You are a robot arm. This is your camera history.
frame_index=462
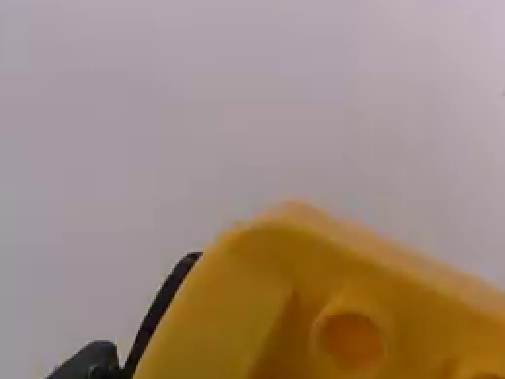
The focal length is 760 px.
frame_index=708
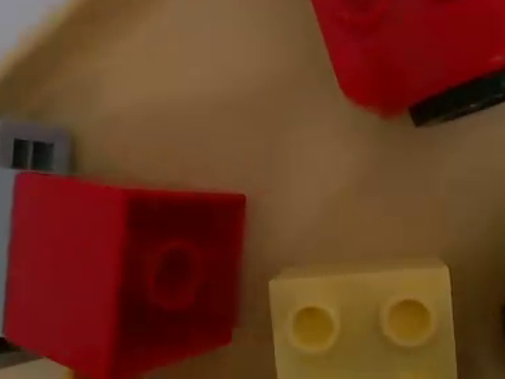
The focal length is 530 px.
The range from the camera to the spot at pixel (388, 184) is 11 cm.
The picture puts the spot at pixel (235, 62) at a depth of 12 cm.
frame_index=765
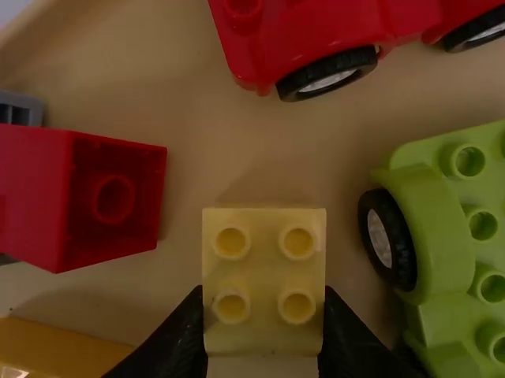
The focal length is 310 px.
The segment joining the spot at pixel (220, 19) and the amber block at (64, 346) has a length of 11 cm.
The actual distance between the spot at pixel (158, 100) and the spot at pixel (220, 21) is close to 3 cm.
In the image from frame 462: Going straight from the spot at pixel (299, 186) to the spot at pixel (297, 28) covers 4 cm.
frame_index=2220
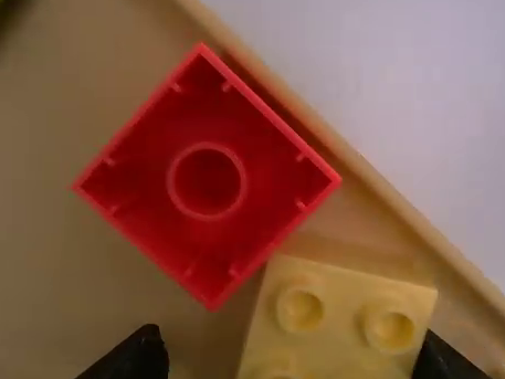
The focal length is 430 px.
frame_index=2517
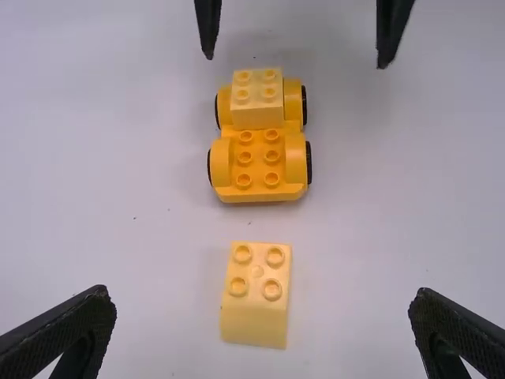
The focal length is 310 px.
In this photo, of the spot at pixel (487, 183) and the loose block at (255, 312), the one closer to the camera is the loose block at (255, 312).
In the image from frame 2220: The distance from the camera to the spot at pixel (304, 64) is 9 cm.
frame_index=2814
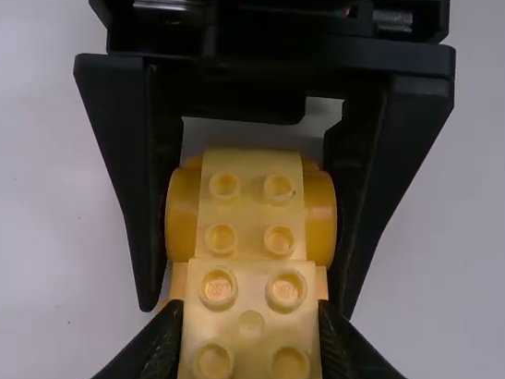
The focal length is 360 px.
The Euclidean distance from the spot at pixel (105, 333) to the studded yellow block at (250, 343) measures 7 cm.
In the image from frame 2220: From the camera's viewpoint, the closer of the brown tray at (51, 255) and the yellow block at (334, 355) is the yellow block.
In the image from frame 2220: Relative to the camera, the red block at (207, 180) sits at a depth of 8 cm.
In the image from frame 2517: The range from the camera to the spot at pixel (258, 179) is 18 cm.
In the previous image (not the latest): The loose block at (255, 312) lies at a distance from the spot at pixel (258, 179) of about 7 cm.
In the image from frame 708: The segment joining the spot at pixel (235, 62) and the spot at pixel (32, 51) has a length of 4 cm.
